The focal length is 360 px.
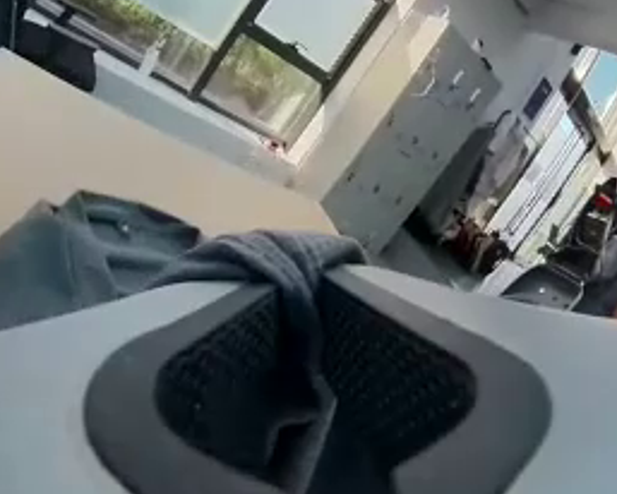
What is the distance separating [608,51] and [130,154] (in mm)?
3188

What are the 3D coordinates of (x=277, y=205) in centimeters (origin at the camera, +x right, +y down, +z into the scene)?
(-8.2, -10.8, 97.1)

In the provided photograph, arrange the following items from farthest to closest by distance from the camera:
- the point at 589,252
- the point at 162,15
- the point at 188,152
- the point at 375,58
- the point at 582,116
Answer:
the point at 582,116 → the point at 375,58 → the point at 162,15 → the point at 589,252 → the point at 188,152

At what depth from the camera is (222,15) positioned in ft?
6.549

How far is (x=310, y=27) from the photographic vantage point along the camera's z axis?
2248 mm

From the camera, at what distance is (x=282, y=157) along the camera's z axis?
8.463 ft

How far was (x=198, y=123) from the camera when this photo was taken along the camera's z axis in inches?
85.14

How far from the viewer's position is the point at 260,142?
8.190ft

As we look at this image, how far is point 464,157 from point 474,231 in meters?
0.882

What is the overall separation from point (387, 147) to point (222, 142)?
3.636ft

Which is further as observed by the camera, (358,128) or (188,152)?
(358,128)

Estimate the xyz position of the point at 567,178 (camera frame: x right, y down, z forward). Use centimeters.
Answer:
(401.3, -75.4, 500.9)

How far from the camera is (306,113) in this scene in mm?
2716

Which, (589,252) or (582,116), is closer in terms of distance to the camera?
(589,252)

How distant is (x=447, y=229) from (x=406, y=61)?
5.974 feet

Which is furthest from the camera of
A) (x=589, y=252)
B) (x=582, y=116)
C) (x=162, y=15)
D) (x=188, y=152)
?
(x=582, y=116)

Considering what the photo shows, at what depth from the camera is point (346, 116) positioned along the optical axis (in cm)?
239.1

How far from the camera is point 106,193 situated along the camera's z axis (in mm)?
561

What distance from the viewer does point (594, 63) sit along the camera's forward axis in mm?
3689

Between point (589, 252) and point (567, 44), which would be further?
point (567, 44)

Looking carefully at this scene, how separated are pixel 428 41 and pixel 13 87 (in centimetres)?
217.9

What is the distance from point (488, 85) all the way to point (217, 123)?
1.982 m

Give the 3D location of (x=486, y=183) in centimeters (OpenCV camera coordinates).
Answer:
(162.3, -49.1, 315.9)
